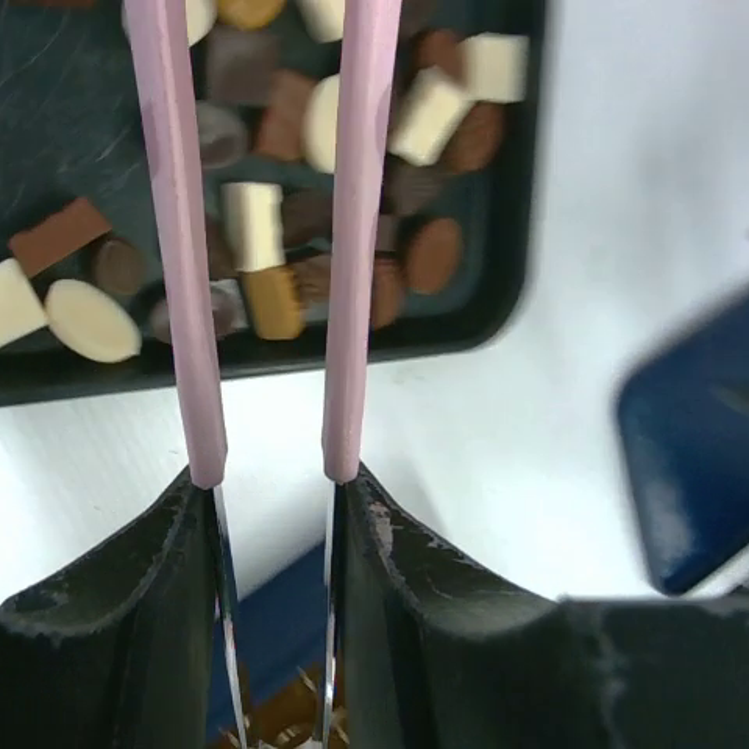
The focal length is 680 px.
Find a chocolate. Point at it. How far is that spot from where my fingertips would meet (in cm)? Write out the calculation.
Where the fingertips would meet: pixel (276, 461), depth ≈ 14.9 cm
Chocolate: pixel (42, 245), depth ≈ 24.3 cm
Ahead = object depth − fingertip depth = 24.3 − 14.9 = 9.4 cm
Right of the fingertips ≈ -8.6 cm
Down from the fingertips ≈ -6.6 cm
Total distance = √(ahead² + right² + down²) = √(9.4² + (-8.6)² + (-6.6)²) = 14.3 cm
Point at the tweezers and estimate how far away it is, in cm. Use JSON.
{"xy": [364, 94], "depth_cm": 8.6}
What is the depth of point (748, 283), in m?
0.43
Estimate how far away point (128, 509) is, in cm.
30.4
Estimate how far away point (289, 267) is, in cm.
29.0
